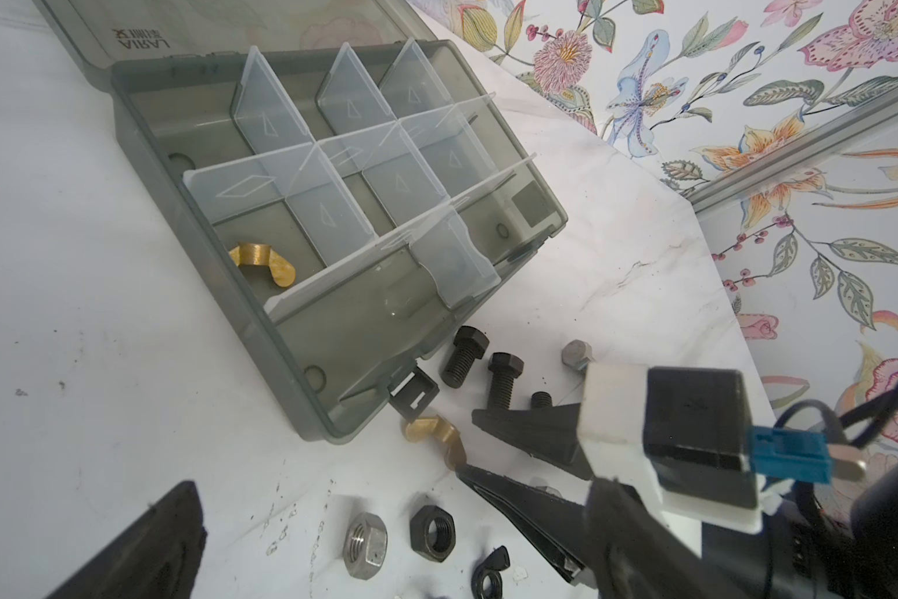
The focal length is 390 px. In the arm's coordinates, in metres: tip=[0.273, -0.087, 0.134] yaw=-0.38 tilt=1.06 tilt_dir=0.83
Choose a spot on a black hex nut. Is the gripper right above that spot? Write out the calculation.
Black hex nut: pixel (430, 526)
Going straight down, the gripper lands at: (253, 505)
Error right in the picture ~ 0.103 m
Error up in the picture ~ -0.012 m
Picture right, in the arm's axes = (cos(yaw), sin(yaw)) = (cos(-0.38), sin(-0.38)) = (0.929, -0.371)
Picture up, in the arm's axes = (-sin(yaw), cos(yaw)) = (0.371, 0.929)
Move = error right * picture right + error up * picture up = 0.103 * (0.929, -0.371) + (-0.012) * (0.371, 0.929) = (0.091, -0.049) m
Goal = tip + move = (0.273, -0.087) + (0.091, -0.049) = (0.364, -0.136) m
Distance to move = sqrt(0.091**2 + (-0.049)**2) = 0.103 m
Lined up (within 0.02 m)? 0.103 >= 0.02, so no
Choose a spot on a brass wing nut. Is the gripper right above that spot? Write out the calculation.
Brass wing nut: pixel (252, 255)
Going straight down, the gripper lands at: (253, 505)
Error right in the picture ~ -0.024 m
Error up in the picture ~ 0.116 m
Picture right, in the arm's axes = (cos(yaw), sin(yaw)) = (cos(-0.38), sin(-0.38)) = (0.929, -0.371)
Picture up, in the arm's axes = (-sin(yaw), cos(yaw)) = (0.371, 0.929)
Move = error right * picture right + error up * picture up = -0.024 * (0.929, -0.371) + 0.116 * (0.371, 0.929) = (0.021, 0.117) m
Goal = tip + move = (0.273, -0.087) + (0.021, 0.117) = (0.294, 0.030) m
Distance to move = sqrt(0.021**2 + 0.117**2) = 0.119 m
Lined up (within 0.02 m)? 0.119 >= 0.02, so no
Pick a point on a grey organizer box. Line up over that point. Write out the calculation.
Grey organizer box: pixel (337, 197)
Going straight down, the gripper lands at: (253, 505)
Error right in the picture ~ 0.010 m
Error up in the picture ~ 0.144 m
Picture right, in the arm's axes = (cos(yaw), sin(yaw)) = (cos(-0.38), sin(-0.38)) = (0.929, -0.371)
Picture up, in the arm's axes = (-sin(yaw), cos(yaw)) = (0.371, 0.929)
Move = error right * picture right + error up * picture up = 0.010 * (0.929, -0.371) + 0.144 * (0.371, 0.929) = (0.063, 0.130) m
Goal = tip + move = (0.273, -0.087) + (0.063, 0.130) = (0.336, 0.043) m
Distance to move = sqrt(0.063**2 + 0.130**2) = 0.144 m
Already lined up (within 0.02 m)? 0.144 >= 0.02, so no
